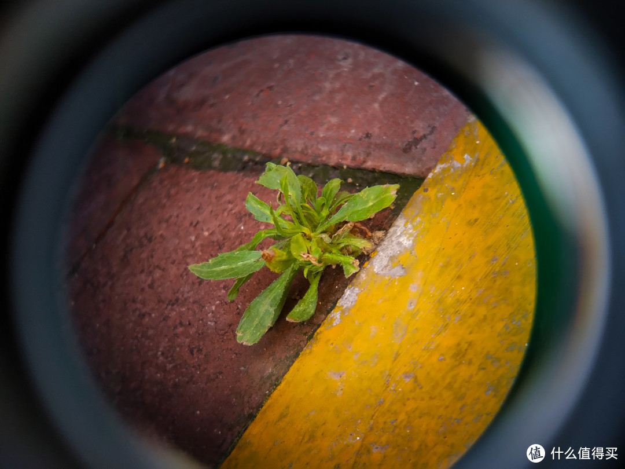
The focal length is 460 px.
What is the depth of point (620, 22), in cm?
12.9
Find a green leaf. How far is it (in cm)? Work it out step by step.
Location: (264, 310)
Endpoints: (241, 343), (294, 268)
Size in the image = √((294 − 241)² + (343 − 268)²) = 92 px
Physical size ≈ 3.4 cm
Distance = focal length × physical size / size in the image = 460 × 3.4 / 92 = 17.0 cm
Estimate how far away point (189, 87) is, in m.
0.20
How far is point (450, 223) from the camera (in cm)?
18.7
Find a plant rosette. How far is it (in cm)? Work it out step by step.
Location: (297, 243)
Endpoints: (230, 299), (397, 185)
Size in the image = √((397 − 230)² + (299 − 185)²) = 202 px
Physical size ≈ 7.3 cm
Distance = focal length × physical size / size in the image = 460 × 7.3 / 202 = 16.6 cm
